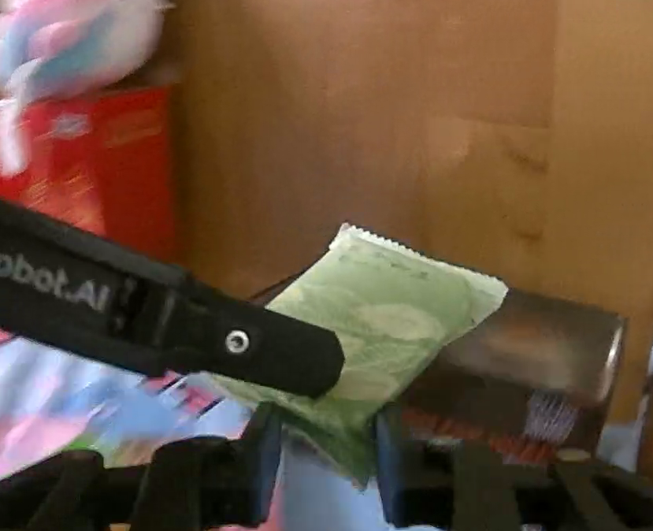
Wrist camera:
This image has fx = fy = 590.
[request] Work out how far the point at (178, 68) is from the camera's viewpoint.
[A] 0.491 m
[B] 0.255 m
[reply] A
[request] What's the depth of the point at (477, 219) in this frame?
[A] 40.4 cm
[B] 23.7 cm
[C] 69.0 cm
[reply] A
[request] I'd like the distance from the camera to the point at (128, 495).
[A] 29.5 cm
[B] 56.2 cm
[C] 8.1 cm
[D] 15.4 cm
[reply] C
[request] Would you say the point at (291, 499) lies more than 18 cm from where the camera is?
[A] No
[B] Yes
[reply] B
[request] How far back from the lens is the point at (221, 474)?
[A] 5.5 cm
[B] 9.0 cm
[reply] B
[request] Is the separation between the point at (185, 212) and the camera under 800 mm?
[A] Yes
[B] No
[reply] A
